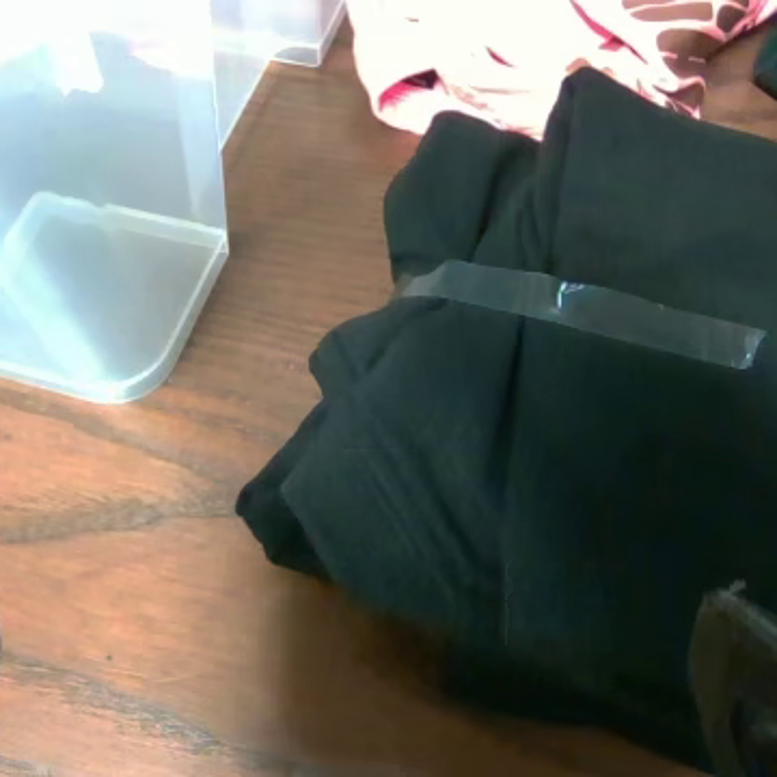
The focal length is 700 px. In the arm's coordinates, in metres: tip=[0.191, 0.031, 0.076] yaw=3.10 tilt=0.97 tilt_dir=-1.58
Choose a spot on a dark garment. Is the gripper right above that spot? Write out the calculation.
Dark garment: pixel (538, 475)
Spot straight below the gripper: (359, 714)
Error right in the image ~ 0.041 m
Error up in the image ~ 0.046 m
Image right, in the arm's axes = (cos(yaw), sin(yaw)) = (cos(3.10), sin(3.10)) = (-0.999, 0.042)
Image up, in the arm's axes = (-sin(yaw), cos(yaw)) = (-0.042, -0.999)
Move = error right * image right + error up * image up = 0.041 * (-0.999, 0.042) + 0.046 * (-0.042, -0.999) = (-0.043, -0.044) m
New position = tip + move = (0.191, 0.031) + (-0.043, -0.044) = (0.148, -0.013) m
Length of the move = sqrt((-0.043)**2 + (-0.044)**2) = 0.062 m
Lined up (within 0.02 m)? 0.062 >= 0.02, so no
